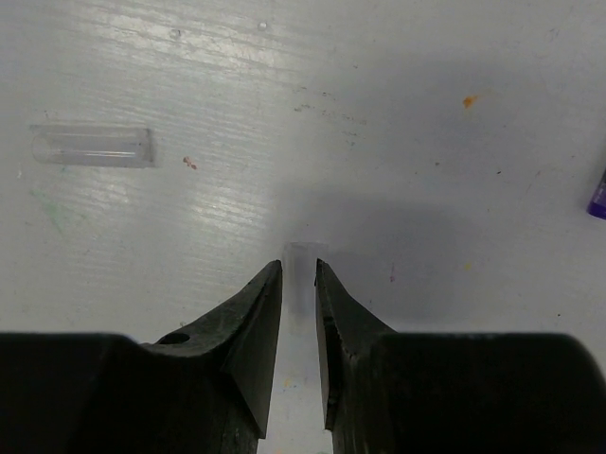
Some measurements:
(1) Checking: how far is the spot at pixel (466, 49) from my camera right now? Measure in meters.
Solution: 0.129 meters
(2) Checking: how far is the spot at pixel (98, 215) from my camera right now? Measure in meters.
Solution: 0.154 meters
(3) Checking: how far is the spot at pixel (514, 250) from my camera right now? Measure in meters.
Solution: 0.154 meters
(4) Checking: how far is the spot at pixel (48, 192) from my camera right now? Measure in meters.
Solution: 0.152 meters
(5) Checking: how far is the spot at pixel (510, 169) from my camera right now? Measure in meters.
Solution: 0.143 meters
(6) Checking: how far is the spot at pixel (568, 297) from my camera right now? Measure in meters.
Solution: 0.161 meters
